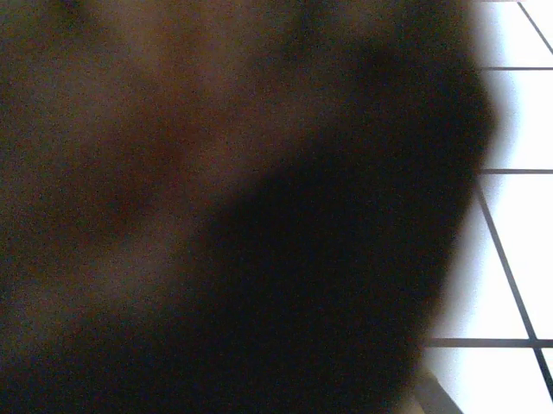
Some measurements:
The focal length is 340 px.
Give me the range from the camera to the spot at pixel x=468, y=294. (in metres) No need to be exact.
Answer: 0.17 m
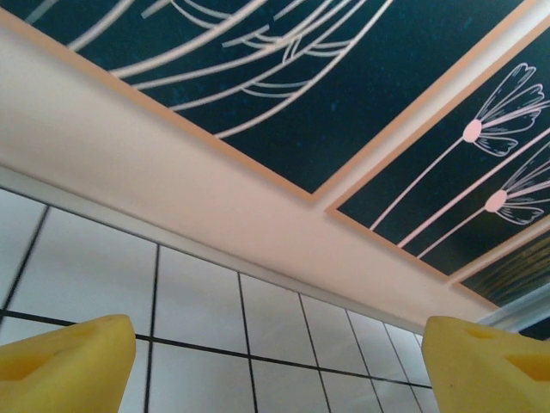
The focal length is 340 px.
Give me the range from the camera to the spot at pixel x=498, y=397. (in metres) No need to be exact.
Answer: 0.06 m
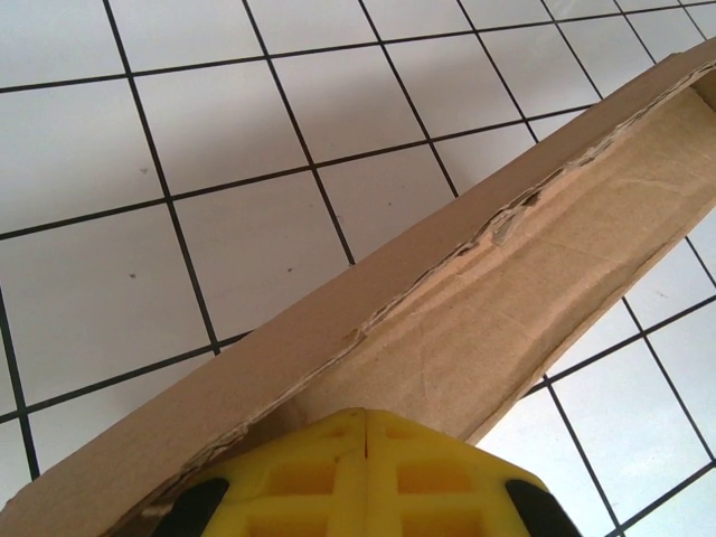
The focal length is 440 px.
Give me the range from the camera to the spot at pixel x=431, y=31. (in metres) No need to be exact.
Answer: 0.39 m
